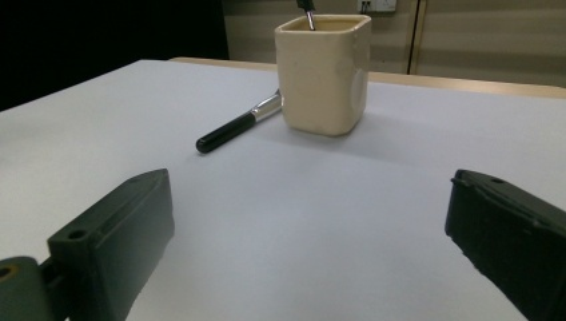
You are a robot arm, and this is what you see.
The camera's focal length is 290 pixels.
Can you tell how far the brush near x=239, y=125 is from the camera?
Around 13.3 inches.

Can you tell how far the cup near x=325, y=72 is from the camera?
Around 10.7 inches.

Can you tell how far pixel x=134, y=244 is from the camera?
Around 2.7 inches.

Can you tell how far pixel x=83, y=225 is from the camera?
Around 2.4 inches.

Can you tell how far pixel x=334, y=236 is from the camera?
Around 8.2 inches.

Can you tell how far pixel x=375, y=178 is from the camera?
Around 10.0 inches.

